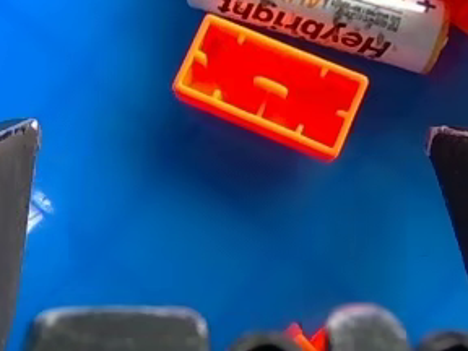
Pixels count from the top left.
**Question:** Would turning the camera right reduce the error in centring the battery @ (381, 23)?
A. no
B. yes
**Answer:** B.

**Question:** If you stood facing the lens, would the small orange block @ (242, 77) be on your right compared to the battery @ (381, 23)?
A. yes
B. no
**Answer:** A.

